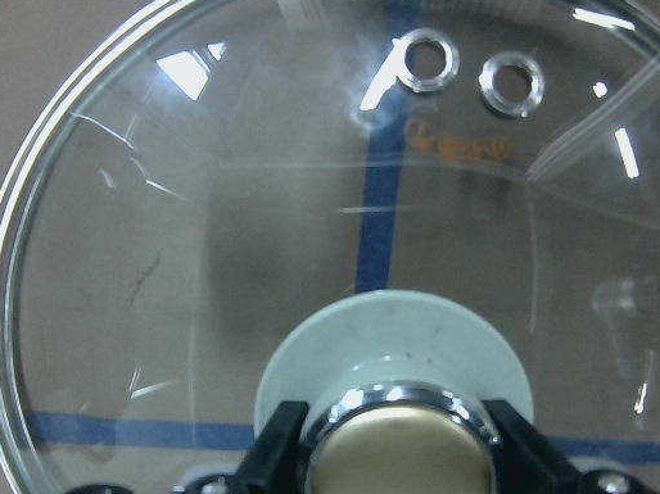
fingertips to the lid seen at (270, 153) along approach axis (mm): 29
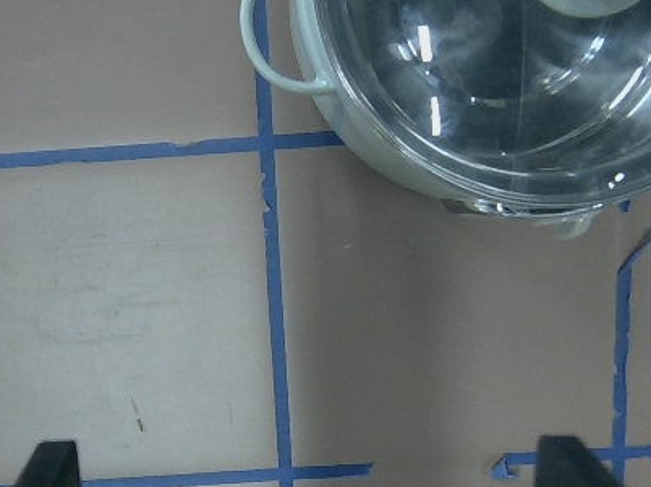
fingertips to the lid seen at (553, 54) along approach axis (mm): 304
